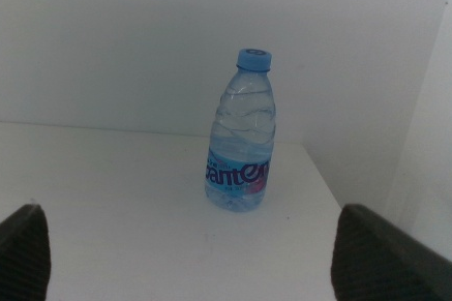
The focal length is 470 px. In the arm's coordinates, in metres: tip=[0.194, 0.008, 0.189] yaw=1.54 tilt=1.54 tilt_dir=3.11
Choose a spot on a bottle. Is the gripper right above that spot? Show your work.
Bottle: pixel (244, 123)
Spot straight below the gripper: below the picture
Offset right in the picture ≈ 0.076 m
Offset up in the picture ≈ 0.307 m
Picture right, in the arm's axes = (cos(yaw), sin(yaw)) = (cos(1.54), sin(1.54)) = (0.031, 1.000)
Picture up, in the arm's axes = (-sin(yaw), cos(yaw)) = (-1.000, 0.031)
Move = offset right * picture right + offset up * picture up = 0.076 * (0.031, 1.000) + 0.307 * (-1.000, 0.031) = (-0.305, 0.086) m
Target = tip + move = (0.194, 0.008) + (-0.305, 0.086) = (-0.111, 0.094) m
Length of the move = sqrt((-0.305)^2 + 0.086^2) = 0.317 m
Lined up (within 0.02 m)? 0.317 >= 0.02, so no
